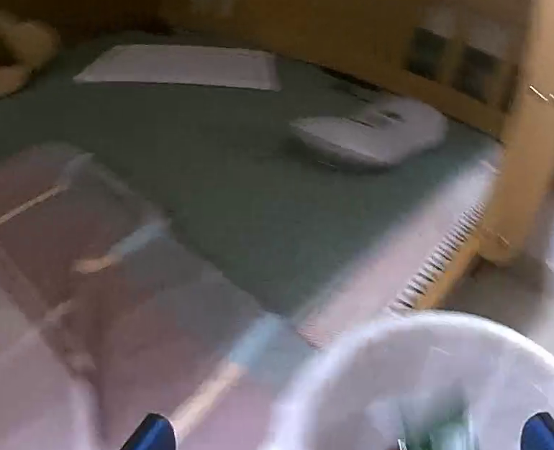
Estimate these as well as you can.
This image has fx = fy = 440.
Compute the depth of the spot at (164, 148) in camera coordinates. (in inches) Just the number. 28.1
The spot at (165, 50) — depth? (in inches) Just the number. 50.4
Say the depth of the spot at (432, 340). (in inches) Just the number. 13.2
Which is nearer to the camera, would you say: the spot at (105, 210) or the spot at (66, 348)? spot at (66, 348)
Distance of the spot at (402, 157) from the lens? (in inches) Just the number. 31.4
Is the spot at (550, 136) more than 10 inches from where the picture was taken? Yes.
